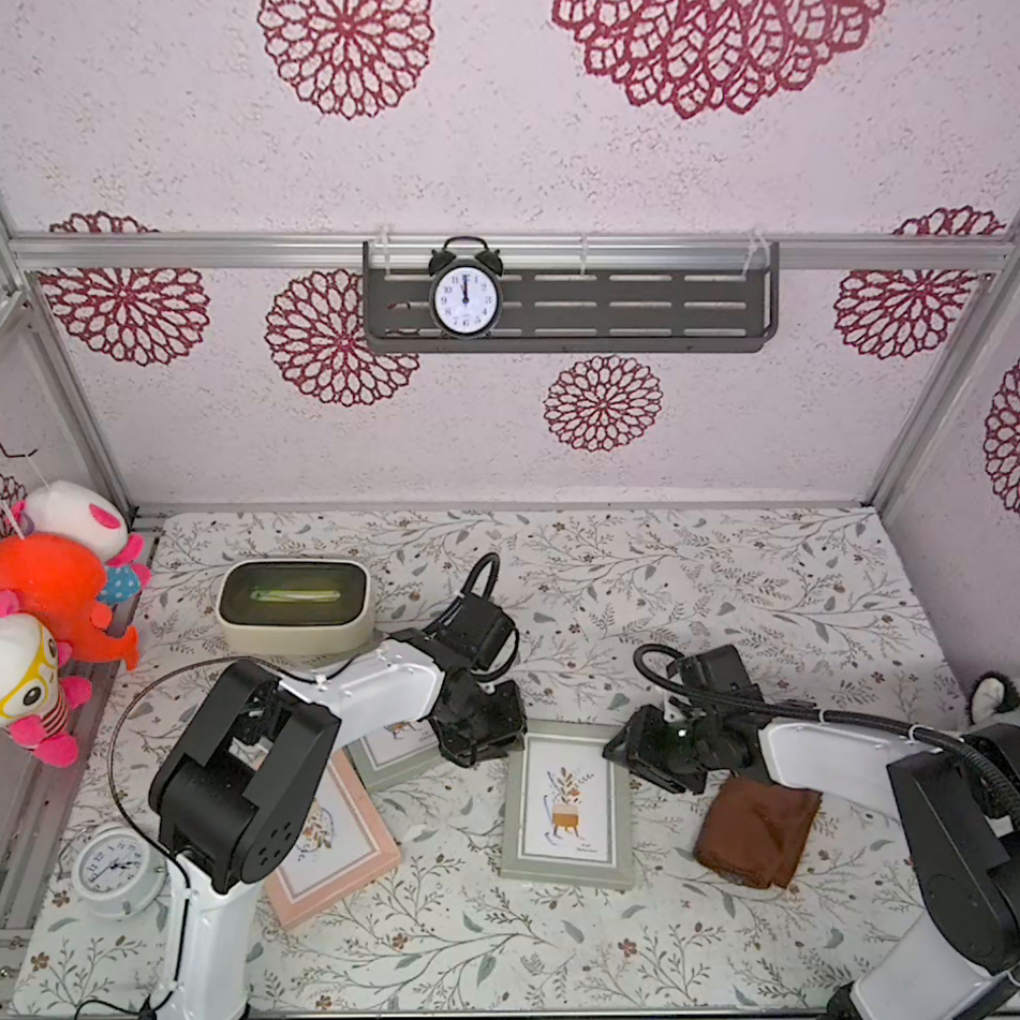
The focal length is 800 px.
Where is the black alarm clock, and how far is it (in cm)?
(464, 294), 91.3 cm
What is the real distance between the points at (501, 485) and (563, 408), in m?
0.167
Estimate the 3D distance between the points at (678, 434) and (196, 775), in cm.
88.9
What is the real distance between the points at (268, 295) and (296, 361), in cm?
10.2
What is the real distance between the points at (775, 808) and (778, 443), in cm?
56.7
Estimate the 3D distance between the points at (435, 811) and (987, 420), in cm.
86.8
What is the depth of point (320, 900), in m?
0.848
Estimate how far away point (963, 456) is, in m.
1.086
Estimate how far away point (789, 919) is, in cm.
85.2
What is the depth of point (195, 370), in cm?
109.3
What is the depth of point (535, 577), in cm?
115.6
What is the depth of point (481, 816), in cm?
92.7
